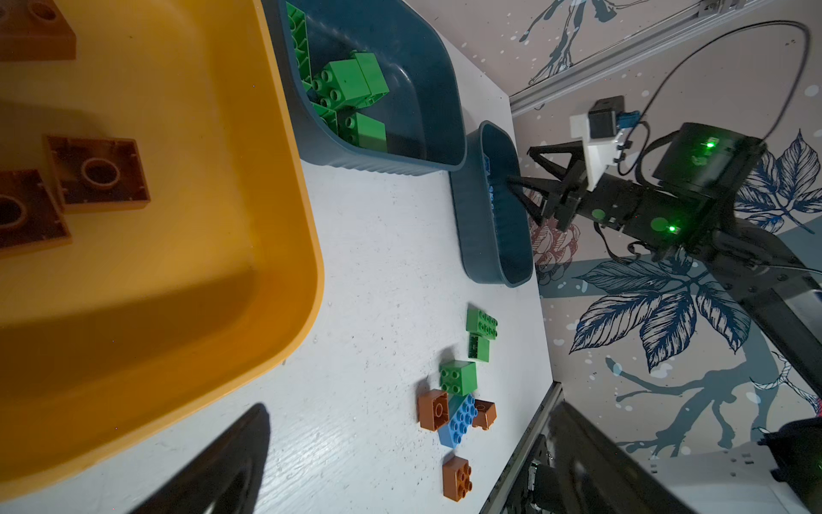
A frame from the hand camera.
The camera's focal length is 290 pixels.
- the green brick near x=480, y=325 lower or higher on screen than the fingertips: Higher
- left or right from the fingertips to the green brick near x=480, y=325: Right
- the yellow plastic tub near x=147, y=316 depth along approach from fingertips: 7.2cm
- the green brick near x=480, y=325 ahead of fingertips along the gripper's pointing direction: 28.3cm
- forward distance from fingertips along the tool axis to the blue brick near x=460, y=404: 19.0cm
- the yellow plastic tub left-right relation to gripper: Left
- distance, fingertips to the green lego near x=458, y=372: 29.0cm
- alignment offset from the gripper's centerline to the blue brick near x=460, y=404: 7.0cm right and 24.7cm down
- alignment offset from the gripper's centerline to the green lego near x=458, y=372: 6.4cm right and 20.1cm down
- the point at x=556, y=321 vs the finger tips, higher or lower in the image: Higher
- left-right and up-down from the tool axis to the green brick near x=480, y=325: 11.3cm right and 20.4cm down
